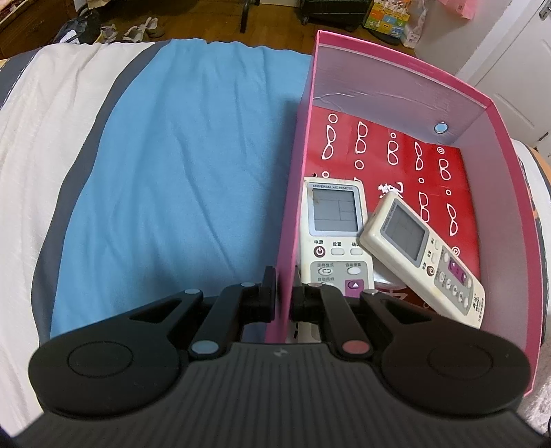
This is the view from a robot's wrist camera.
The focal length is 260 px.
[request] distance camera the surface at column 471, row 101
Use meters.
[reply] I'd estimate 0.192 meters.
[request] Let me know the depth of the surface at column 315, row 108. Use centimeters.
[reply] 24.7 centimeters or so.
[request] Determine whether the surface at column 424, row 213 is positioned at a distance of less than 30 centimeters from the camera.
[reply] yep
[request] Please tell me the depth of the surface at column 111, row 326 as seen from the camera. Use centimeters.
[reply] Roughly 6.1 centimeters from the viewpoint.
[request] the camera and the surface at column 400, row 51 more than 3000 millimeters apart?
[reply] nope
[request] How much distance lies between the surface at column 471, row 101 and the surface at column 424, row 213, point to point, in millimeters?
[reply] Around 135 millimeters, point to point.
